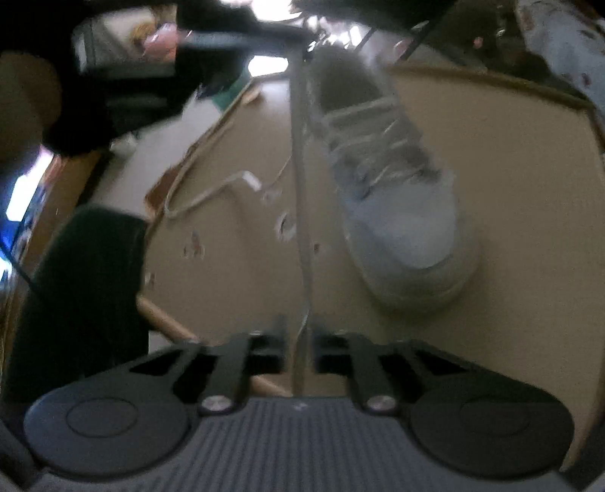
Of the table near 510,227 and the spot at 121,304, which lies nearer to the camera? The table near 510,227.
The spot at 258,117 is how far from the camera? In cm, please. ~31.3 centimeters.
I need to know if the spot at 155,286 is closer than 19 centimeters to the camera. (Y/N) N.
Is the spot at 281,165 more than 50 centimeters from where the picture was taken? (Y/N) N.
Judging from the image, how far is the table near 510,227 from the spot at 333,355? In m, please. ~0.162 meters.
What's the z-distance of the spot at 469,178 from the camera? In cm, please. ~18.2 centimeters.
